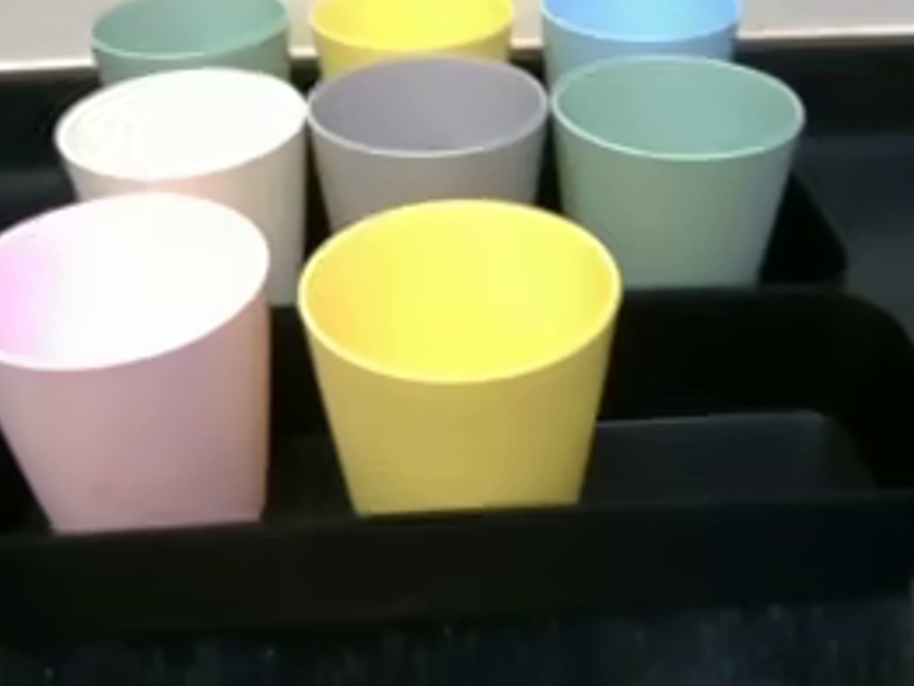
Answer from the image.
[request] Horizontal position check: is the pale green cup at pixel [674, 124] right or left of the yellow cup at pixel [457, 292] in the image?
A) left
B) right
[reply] B
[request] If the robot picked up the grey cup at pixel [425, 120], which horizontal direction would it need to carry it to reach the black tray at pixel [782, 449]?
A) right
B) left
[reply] A
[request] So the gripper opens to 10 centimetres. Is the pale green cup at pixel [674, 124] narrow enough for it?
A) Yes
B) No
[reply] A
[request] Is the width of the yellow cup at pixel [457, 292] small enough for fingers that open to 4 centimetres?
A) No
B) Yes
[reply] A
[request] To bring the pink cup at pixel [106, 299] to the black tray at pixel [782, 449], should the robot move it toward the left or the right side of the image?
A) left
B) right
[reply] B
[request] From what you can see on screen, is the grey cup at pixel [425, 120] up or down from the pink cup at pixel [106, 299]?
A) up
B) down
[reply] A
